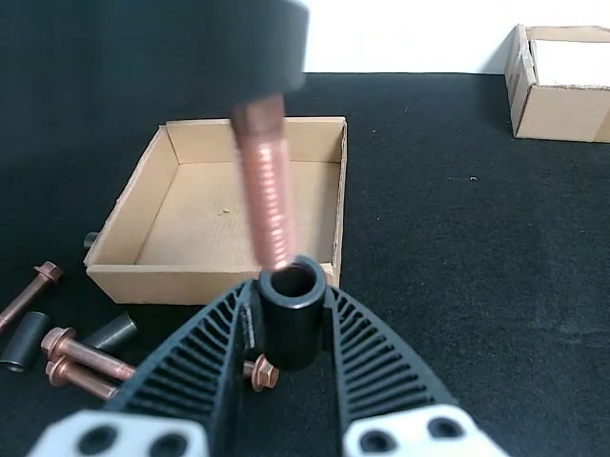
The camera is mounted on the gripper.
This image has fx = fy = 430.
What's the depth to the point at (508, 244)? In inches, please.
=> 11.7 in, roughly.
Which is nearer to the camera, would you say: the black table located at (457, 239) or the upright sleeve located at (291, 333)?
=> The nearer one is the upright sleeve.
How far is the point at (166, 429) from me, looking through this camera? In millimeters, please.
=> I'd say 74 mm.
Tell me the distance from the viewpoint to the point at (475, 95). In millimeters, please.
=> I'd say 433 mm.
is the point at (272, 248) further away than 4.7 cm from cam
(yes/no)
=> yes
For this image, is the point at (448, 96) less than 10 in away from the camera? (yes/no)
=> no
